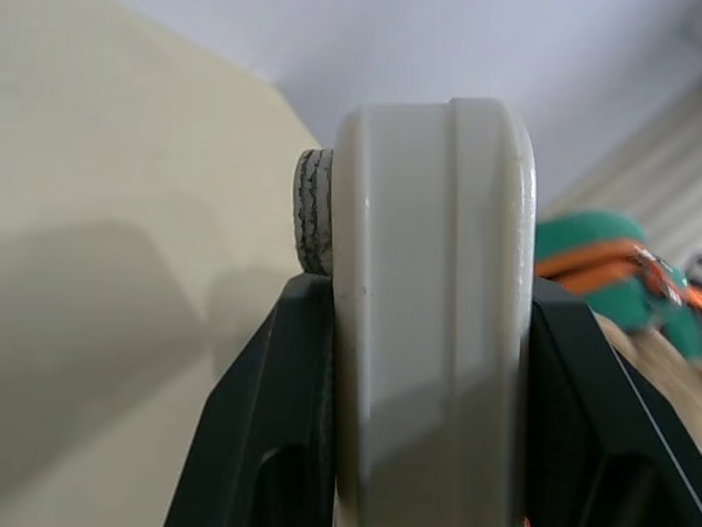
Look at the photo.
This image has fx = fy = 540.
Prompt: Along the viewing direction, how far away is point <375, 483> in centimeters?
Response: about 7.1 cm

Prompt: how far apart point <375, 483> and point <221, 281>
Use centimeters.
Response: about 28.7 cm

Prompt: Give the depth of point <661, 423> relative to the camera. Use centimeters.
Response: about 6.0 cm

